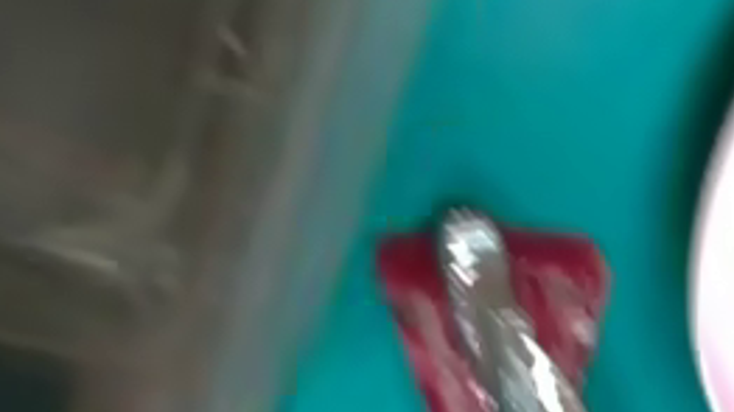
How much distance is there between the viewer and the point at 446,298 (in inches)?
8.24

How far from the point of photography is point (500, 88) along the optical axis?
0.210m

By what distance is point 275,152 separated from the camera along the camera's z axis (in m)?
0.204

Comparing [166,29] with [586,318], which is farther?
[586,318]

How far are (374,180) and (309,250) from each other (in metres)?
0.022

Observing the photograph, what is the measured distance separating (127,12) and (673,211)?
0.438 ft

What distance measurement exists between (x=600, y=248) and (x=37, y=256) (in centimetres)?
13.5

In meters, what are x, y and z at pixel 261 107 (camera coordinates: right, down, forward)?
(-0.023, -0.021, 0.201)

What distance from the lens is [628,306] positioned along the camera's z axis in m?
0.228

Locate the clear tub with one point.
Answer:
[245, 189]

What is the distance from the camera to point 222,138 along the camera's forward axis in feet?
0.668

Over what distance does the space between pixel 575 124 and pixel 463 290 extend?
0.046m

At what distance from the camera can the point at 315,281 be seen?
219 millimetres

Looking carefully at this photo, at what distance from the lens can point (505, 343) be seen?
203mm

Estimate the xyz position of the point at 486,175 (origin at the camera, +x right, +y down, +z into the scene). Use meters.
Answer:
(0.027, -0.007, 0.215)

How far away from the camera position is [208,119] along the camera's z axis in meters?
0.202

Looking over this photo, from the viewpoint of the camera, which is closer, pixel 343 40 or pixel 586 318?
pixel 343 40
